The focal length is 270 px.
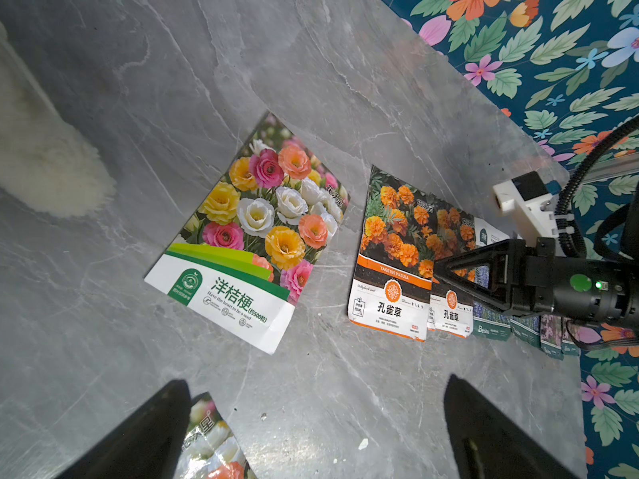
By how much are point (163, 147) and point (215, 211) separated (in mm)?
59

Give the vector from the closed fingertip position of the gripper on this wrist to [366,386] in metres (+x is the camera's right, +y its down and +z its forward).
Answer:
(0.049, 0.097, 0.190)

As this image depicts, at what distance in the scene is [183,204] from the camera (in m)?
0.213

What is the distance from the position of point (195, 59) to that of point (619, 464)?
40.11 inches

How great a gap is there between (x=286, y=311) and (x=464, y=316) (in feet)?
0.933

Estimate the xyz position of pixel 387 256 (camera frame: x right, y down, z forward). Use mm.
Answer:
(82, 20, 321)

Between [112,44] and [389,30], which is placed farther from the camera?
[389,30]

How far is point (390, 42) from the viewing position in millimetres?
370

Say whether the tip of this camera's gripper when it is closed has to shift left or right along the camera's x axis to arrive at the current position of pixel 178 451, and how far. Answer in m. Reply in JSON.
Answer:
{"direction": "left", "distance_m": 0.046}

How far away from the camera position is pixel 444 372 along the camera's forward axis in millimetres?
352

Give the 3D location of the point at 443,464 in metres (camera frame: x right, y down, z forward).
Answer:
(0.156, 0.265, 0.332)

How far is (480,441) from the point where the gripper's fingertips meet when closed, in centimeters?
4.8

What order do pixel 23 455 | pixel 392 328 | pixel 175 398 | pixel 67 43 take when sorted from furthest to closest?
pixel 392 328 > pixel 67 43 > pixel 23 455 > pixel 175 398

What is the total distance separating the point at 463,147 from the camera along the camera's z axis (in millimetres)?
438

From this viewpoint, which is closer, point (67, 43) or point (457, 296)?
point (67, 43)

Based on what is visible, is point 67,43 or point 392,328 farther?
point 392,328

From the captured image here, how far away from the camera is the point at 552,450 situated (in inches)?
2.38

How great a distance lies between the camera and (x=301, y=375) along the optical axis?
24.8cm

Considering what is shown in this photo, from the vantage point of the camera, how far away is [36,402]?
0.161m

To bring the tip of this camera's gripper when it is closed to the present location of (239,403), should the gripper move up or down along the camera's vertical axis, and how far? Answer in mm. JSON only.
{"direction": "down", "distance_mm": 74}

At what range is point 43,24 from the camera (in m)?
0.182

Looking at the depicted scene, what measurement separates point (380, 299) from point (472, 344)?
19.5cm

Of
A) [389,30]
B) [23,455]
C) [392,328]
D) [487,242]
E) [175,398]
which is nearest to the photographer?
[175,398]

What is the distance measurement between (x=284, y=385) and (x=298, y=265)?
0.101 metres

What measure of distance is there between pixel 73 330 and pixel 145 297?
0.042 metres

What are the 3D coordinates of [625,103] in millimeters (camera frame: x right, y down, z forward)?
(578, -240, 498)

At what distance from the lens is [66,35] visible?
188 mm
